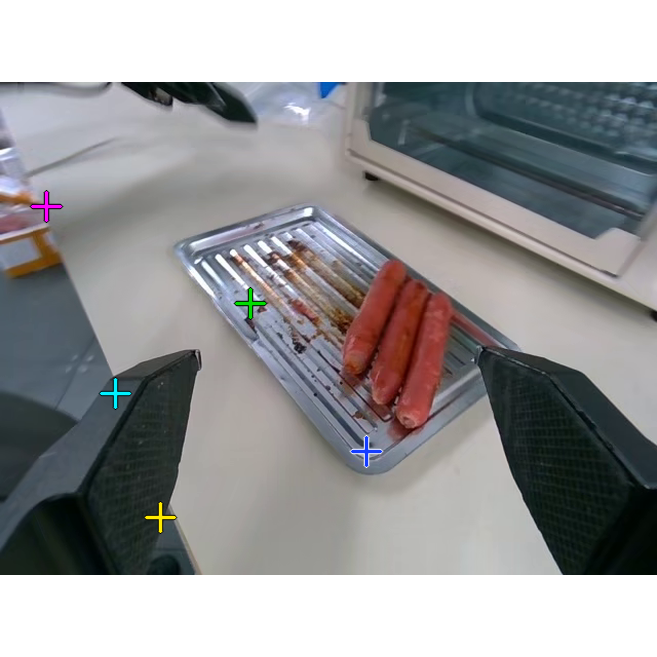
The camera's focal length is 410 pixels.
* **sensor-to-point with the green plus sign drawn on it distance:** 0.284 metres
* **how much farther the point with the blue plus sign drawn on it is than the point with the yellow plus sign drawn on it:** 0.135 metres
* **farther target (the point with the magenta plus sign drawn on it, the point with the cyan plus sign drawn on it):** the point with the magenta plus sign drawn on it
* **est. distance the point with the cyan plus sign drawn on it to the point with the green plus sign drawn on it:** 0.215 metres
